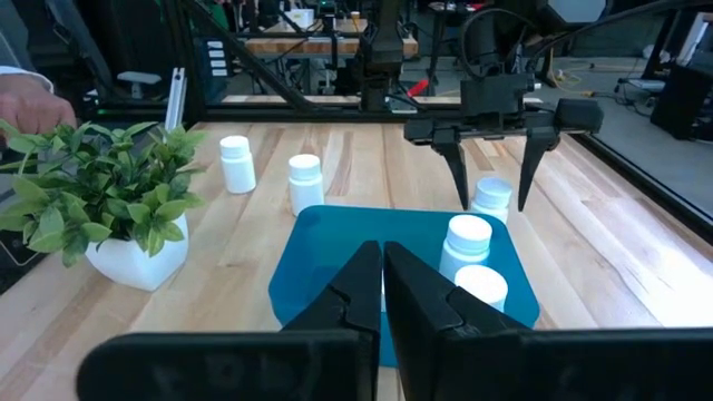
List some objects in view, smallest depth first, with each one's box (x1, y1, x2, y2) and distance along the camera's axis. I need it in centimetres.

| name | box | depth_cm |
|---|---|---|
| white pill bottle | [439, 215, 492, 282] | 26.1 |
| green potted plant | [0, 120, 205, 291] | 29.0 |
| teal plastic tray | [268, 206, 539, 366] | 35.4 |
| white pill bottle | [470, 177, 512, 224] | 36.2 |
| white pill bottle | [289, 154, 324, 216] | 41.3 |
| white pill bottle | [219, 136, 256, 194] | 47.3 |

